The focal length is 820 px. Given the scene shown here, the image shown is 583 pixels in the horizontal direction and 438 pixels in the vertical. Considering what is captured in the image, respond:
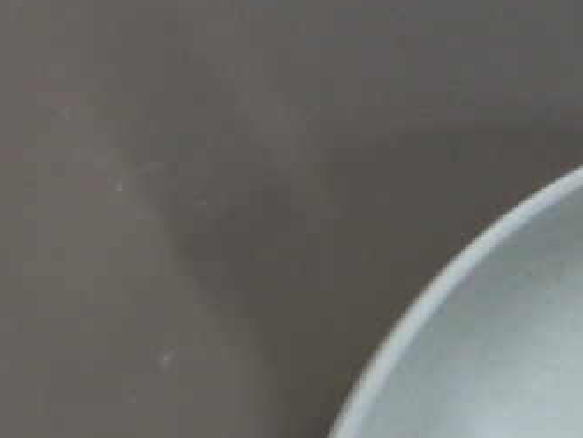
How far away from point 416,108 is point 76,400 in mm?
102

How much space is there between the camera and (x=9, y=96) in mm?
176

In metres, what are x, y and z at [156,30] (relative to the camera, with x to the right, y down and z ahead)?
(-0.030, -0.042, 0.181)

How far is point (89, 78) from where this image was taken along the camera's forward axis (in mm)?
179

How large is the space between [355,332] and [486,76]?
67 millimetres

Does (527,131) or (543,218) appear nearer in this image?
(543,218)

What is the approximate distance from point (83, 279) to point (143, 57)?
0.169 ft

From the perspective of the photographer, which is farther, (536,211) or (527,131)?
(527,131)

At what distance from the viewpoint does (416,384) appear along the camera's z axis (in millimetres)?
173

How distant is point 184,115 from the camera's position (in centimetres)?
18.3

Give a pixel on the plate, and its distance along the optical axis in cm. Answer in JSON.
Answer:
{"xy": [575, 433], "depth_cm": 18.8}

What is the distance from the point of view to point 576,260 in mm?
182

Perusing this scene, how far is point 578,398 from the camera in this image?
7.41 inches

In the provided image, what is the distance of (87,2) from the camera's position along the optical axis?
0.178 metres

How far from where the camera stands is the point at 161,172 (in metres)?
0.182

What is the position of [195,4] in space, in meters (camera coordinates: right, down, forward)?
(-0.022, -0.048, 0.183)

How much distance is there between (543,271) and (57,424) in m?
0.111
